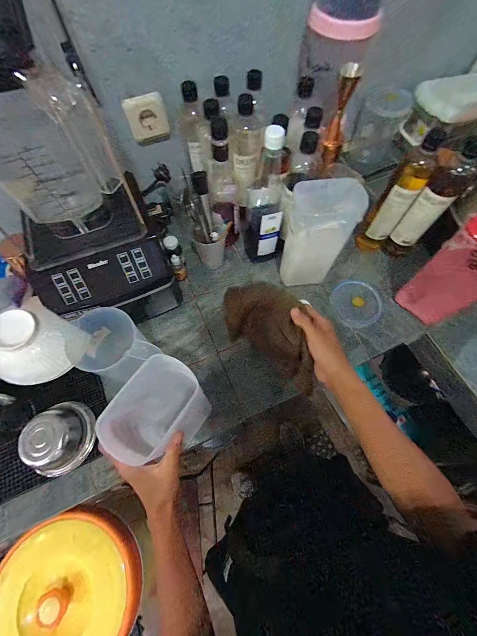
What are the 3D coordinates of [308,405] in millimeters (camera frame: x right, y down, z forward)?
(131, 164, 494)

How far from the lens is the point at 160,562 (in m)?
0.34

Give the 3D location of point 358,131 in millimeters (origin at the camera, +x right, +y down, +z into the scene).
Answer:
(380, -592, 835)

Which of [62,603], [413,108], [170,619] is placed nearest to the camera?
[170,619]

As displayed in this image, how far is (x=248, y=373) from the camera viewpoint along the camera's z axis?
0.56 meters

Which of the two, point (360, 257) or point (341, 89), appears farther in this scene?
point (360, 257)

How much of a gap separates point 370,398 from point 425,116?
34.62 inches

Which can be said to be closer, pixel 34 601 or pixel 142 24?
pixel 142 24

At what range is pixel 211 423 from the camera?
1.708 ft

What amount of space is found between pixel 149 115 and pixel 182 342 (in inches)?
19.11

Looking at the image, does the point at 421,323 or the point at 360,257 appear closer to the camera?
the point at 421,323

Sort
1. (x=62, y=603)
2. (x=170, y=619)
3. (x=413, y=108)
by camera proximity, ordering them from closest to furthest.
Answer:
(x=170, y=619) → (x=62, y=603) → (x=413, y=108)

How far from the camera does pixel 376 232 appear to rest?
2.078 feet

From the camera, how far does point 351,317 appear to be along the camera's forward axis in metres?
0.61

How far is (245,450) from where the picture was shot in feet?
1.69

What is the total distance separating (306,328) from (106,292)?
351mm

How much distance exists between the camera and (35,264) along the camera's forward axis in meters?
0.43

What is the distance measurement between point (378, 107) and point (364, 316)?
25.90 inches

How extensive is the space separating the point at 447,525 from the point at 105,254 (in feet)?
2.04

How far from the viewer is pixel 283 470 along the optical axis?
49.4 centimetres

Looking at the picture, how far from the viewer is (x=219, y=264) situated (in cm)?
67.7

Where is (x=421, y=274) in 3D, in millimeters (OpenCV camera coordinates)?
(378, -90, 543)

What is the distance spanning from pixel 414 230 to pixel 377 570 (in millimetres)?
647
